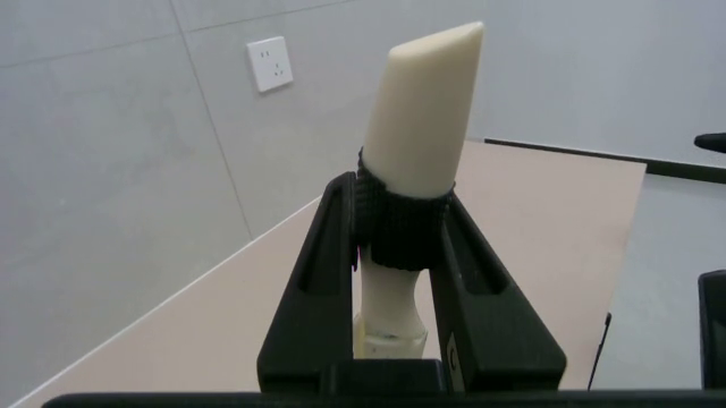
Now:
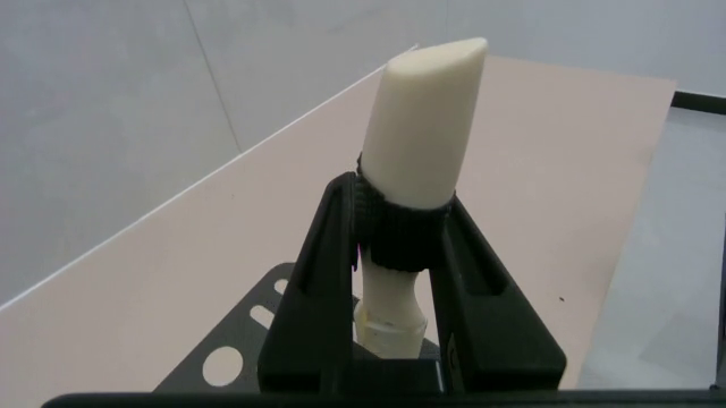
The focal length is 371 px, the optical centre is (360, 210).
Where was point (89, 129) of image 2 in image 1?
[123, 227]
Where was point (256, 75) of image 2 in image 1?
[268, 171]
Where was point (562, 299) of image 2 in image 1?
hidden
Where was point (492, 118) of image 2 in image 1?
[480, 201]
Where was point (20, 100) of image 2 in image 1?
[72, 207]
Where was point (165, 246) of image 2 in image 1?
[181, 331]
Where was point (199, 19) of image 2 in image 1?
[221, 130]
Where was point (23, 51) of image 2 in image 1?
[80, 168]
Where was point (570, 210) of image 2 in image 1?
[554, 288]
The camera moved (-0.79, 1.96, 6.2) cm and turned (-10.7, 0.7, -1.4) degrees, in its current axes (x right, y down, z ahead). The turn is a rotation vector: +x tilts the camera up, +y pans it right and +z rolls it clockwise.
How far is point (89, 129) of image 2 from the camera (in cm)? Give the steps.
Same point in image 1: (123, 227)
Lens distortion: small
Corrected for the turn = (123, 227) rotated by (10.7, -0.7, 1.4) degrees = (115, 151)
Shift in x = 115 − 89 = 26 px
Pixels from centre = 115 − 360 = -245 px
Depth = (focal length × move right − pixels from centre × move ahead) / shift = (371 × (-0.79) − (-245) × 6.2) / 26 = (-293.09 − (-1519)) / 26 = 1225.91 / 26 = 47.2 cm
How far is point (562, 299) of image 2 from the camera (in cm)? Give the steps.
Same point in image 1: hidden, so can't triangulate
Depth ≈ 41.2 cm
